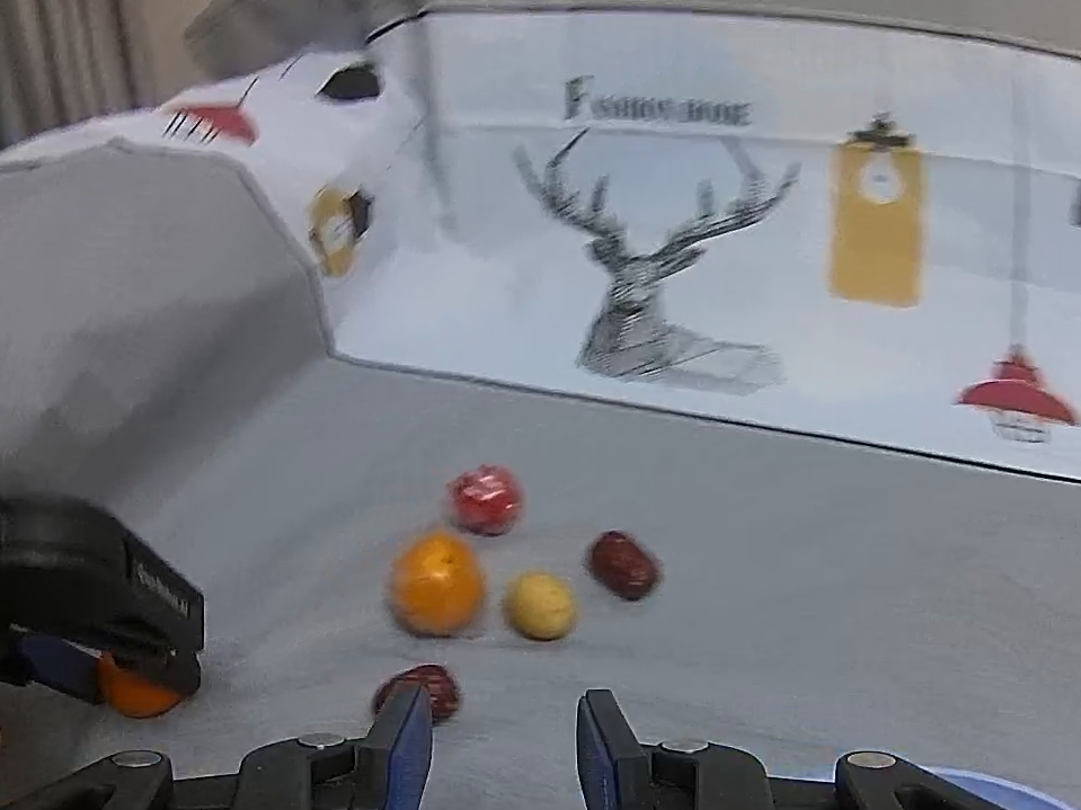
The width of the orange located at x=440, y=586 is 40 mm.
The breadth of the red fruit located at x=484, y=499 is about 33 mm.
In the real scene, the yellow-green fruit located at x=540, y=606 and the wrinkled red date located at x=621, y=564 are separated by 43 mm, point to point.
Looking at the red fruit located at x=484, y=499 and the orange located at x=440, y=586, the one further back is the red fruit.
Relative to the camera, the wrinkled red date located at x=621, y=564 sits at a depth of 352 mm.
